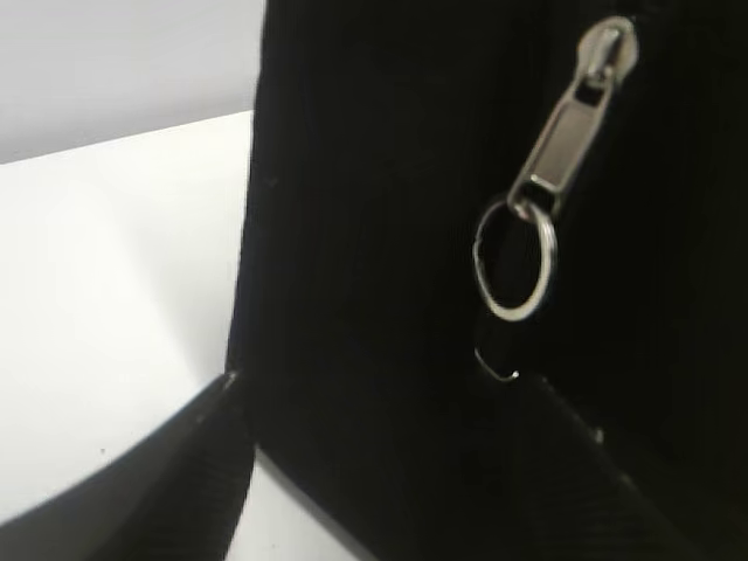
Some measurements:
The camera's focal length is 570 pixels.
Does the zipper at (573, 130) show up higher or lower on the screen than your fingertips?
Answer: higher
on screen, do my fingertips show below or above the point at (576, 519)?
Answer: above
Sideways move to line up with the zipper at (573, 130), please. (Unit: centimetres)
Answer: 3.2 cm to the right
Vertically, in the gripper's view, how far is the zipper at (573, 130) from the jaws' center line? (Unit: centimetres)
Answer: 5.8 cm up
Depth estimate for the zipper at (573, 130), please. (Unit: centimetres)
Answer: roughly 10.0 cm
